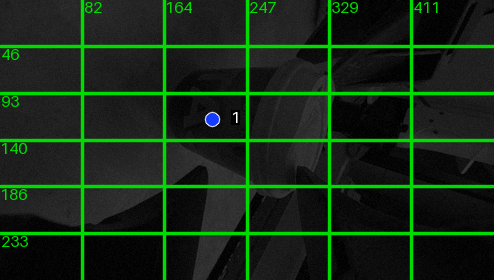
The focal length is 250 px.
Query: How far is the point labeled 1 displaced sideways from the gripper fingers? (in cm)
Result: Left 2.5 centimetres
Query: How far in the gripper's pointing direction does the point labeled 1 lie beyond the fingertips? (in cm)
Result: 3.5 centimetres
